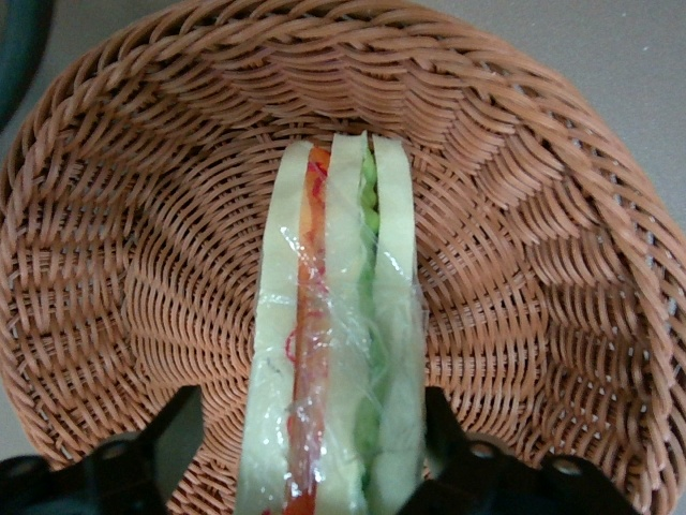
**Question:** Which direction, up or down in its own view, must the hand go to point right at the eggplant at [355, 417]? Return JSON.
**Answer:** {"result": null}

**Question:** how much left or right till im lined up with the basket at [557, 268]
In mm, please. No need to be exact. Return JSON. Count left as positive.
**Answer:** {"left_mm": -93}

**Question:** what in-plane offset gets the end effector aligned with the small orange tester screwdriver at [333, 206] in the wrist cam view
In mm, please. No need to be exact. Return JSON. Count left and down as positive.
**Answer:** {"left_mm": null, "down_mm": null}

